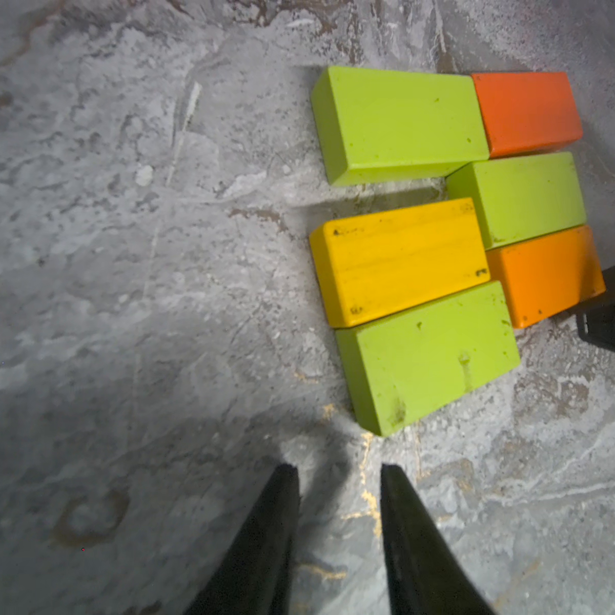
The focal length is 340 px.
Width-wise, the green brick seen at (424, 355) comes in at 29mm.
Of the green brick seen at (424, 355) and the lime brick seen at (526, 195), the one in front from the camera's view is the green brick.
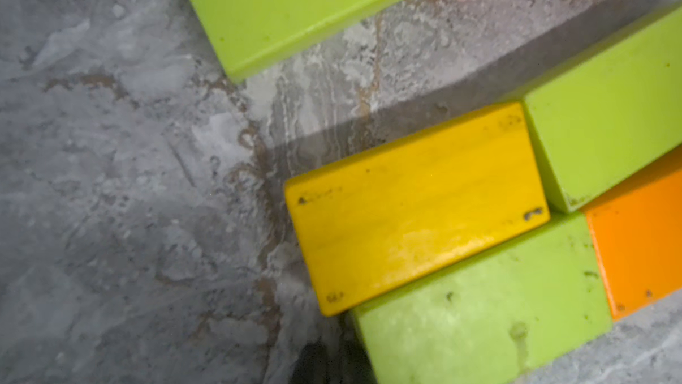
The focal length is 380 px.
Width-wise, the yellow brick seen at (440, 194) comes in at 26mm.
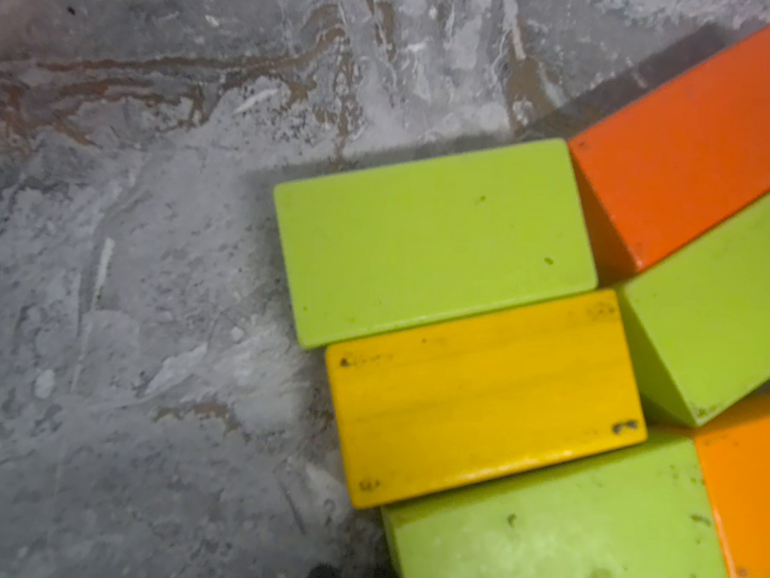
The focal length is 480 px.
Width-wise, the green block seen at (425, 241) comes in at 28mm.
